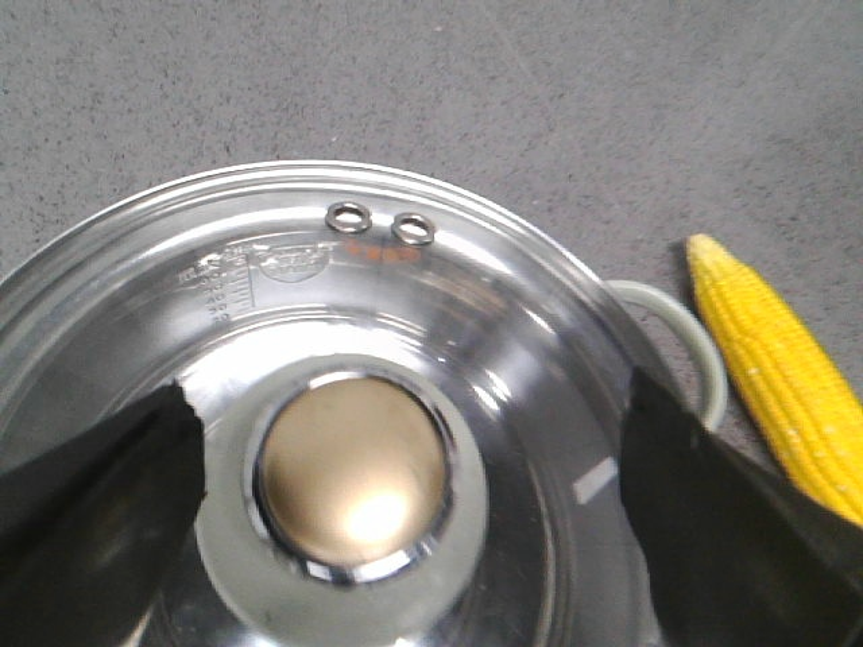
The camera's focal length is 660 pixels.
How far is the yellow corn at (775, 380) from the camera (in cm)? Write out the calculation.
Real span ≈ 5.0 cm
Endpoints: (744, 398), (825, 353)
Span in the image = √((825 - 744)² + (398 - 353)²) = 93 px
Distance from the camera = focal length × real span / span in the image = 660 × 5.0 / 93 = 35.5 cm
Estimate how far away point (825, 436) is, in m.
0.351
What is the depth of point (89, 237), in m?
0.215
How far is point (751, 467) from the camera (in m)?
0.080
